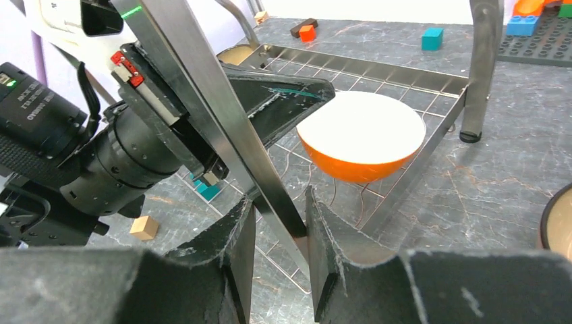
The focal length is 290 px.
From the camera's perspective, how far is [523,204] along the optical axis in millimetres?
285

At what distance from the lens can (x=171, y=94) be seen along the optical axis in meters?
0.174

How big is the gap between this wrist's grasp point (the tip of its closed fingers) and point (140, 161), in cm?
10.9

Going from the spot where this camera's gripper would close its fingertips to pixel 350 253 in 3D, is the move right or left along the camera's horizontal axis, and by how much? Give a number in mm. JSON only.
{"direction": "right", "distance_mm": 18}

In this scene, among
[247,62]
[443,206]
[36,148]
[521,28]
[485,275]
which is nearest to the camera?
[485,275]

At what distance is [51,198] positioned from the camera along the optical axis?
0.730 feet

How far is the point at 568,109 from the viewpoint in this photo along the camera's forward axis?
33.2cm

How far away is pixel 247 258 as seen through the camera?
9.3 centimetres

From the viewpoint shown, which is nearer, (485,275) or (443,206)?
(485,275)

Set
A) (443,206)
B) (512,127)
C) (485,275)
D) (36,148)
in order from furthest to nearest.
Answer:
(512,127) > (443,206) > (36,148) > (485,275)

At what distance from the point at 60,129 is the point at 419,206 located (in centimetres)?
33.1

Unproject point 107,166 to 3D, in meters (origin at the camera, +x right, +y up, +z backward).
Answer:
(-0.123, -0.002, -0.202)

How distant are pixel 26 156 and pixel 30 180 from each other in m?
0.045

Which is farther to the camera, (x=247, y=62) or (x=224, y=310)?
(x=247, y=62)

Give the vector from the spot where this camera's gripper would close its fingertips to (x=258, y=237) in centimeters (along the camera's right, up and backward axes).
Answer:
(-3.1, -7.6, -21.7)

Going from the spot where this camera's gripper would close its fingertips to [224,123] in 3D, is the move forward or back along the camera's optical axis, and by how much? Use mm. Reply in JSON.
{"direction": "back", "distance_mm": 58}

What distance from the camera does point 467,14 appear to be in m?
0.507

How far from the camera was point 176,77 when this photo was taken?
8.0 cm

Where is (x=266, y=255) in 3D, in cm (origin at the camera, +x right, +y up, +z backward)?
(-2.2, -11.0, -34.6)

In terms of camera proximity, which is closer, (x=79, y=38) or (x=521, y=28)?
(x=79, y=38)

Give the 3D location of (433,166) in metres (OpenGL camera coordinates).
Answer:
(0.177, -0.004, -0.346)

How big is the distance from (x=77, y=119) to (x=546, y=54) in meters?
0.531

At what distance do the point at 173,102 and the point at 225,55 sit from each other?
0.486 meters

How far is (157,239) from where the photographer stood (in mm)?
422

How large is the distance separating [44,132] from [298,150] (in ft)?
1.012

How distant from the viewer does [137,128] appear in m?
0.190

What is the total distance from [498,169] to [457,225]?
0.279 feet
